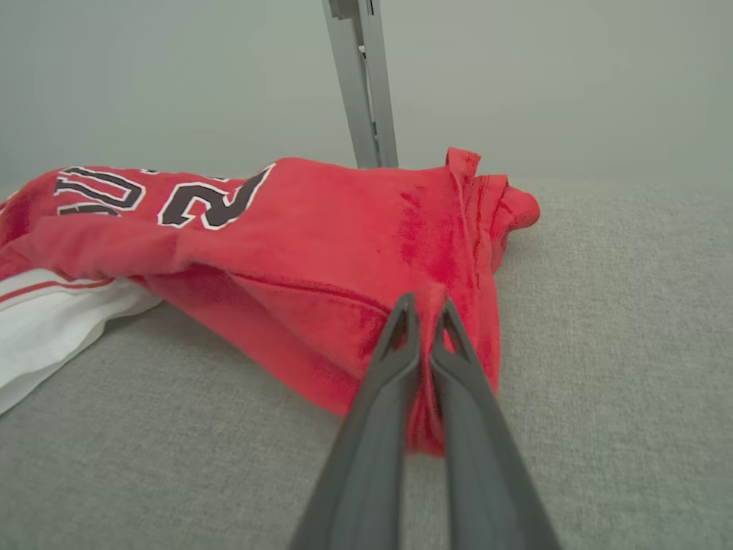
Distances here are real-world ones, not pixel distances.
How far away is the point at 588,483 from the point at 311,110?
639mm

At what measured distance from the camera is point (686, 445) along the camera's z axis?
0.129 m

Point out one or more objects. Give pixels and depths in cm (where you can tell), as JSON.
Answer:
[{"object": "grey metal post", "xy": [362, 84], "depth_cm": 58.6}, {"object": "shirt", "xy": [290, 230]}]

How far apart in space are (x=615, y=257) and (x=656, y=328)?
0.057m

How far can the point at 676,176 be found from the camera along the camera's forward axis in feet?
1.705

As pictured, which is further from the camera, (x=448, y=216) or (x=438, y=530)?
(x=448, y=216)

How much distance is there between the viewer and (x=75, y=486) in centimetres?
16.6

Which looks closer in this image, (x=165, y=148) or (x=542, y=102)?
(x=542, y=102)

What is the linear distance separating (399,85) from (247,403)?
53.5cm

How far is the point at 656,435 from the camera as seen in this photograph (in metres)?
0.134

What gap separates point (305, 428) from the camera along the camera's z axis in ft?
0.539

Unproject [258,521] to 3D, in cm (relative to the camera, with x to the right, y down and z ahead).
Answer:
(-3.9, 9.0, 14.1)

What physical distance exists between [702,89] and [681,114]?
0.120ft

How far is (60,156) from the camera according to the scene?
0.868 meters

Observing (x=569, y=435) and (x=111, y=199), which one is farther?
(x=111, y=199)

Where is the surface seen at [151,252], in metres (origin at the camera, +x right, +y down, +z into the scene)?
(-0.094, -0.010, 0.176)

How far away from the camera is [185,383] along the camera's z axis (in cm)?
19.4

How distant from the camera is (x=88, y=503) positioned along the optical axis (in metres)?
0.160
